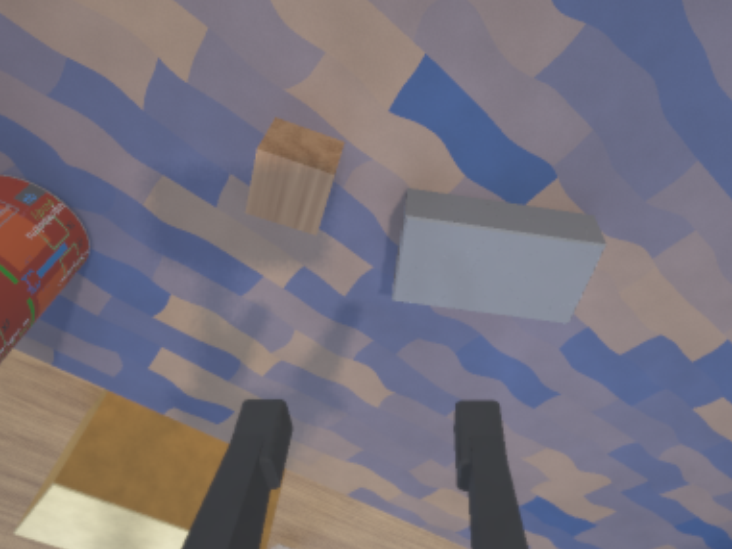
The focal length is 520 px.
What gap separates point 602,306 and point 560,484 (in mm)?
170

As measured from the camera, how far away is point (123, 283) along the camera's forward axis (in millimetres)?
272

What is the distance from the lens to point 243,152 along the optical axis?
220 mm

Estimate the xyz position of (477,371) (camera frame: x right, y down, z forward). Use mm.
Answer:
(63, 55, 288)

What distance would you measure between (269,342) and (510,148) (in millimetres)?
163

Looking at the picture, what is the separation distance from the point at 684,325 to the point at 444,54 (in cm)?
18.2

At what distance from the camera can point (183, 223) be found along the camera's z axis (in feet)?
0.807

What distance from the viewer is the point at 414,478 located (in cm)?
36.4

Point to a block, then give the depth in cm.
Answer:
[494, 256], 21.0 cm

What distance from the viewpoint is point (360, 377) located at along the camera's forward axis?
301 mm

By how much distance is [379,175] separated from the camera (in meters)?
0.220

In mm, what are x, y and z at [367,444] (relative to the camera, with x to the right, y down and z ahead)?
(2, 113, 342)

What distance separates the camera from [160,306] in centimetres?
28.0

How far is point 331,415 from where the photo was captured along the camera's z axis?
0.326 meters
